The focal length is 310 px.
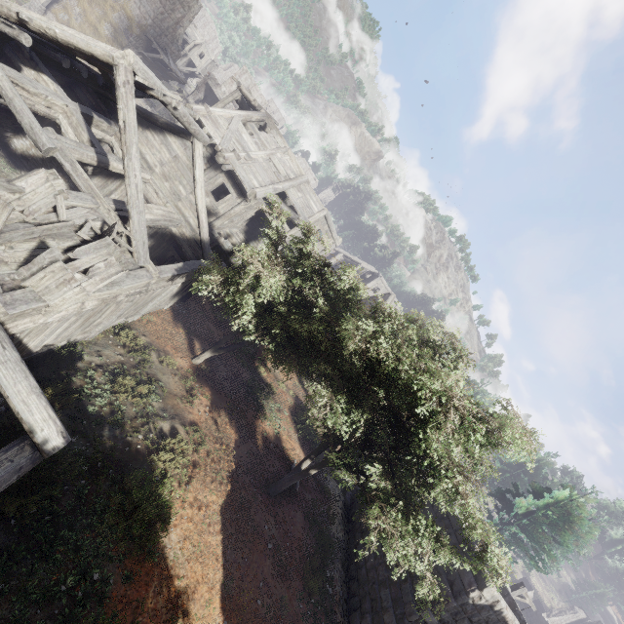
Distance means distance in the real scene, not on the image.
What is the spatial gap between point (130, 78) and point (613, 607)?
404ft

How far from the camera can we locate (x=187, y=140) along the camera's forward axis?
42.2ft

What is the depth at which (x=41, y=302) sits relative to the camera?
19.0 feet

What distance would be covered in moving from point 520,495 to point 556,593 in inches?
1842

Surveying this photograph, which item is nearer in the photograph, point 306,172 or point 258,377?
point 258,377

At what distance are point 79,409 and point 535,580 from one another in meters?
64.8

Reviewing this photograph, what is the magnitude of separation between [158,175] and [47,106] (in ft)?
12.6

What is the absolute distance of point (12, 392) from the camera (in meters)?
4.95

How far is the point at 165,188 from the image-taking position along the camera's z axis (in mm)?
13211

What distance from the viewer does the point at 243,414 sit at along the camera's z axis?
13000mm

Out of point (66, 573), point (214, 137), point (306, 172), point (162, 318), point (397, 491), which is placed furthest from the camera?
point (306, 172)

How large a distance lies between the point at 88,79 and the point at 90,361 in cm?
972

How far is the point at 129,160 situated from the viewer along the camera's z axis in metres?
8.51

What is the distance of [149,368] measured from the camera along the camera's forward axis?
1118cm

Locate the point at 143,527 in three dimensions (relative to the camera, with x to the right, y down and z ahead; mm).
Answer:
(-3616, 4643, 6707)

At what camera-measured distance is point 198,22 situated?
72.9m

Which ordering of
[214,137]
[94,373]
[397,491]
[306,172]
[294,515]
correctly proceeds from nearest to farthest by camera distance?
1. [397,491]
2. [94,373]
3. [294,515]
4. [214,137]
5. [306,172]

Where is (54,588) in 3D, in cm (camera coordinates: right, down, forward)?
(-453, 486, 548)

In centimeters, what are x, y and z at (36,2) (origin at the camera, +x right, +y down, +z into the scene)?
(-1988, -2234, 2252)

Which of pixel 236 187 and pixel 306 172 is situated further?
pixel 306 172

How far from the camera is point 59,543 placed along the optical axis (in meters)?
6.03

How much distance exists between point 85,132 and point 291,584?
15947mm

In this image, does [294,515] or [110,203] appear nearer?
[110,203]
